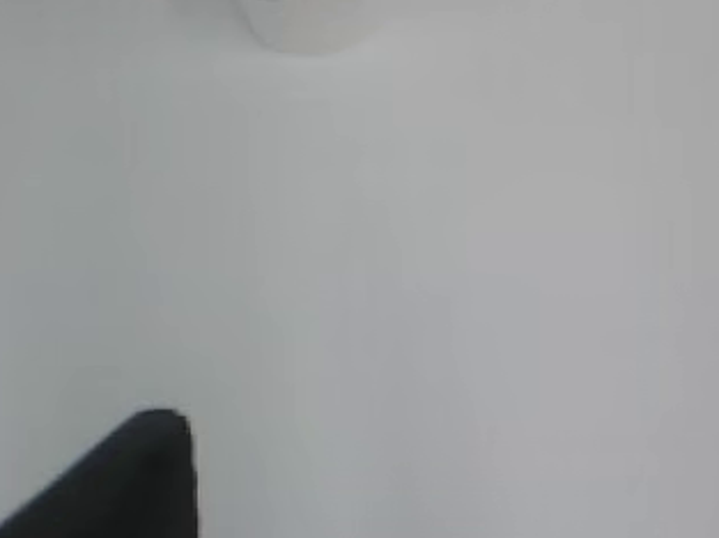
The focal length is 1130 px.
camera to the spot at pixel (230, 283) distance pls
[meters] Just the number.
0.426
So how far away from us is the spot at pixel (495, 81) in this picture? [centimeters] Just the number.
47.4
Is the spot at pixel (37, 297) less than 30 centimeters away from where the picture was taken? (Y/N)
N.
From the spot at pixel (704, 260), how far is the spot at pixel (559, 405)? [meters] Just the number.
0.082
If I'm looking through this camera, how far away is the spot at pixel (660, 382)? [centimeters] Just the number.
38.3
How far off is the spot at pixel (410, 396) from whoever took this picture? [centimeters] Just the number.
39.1
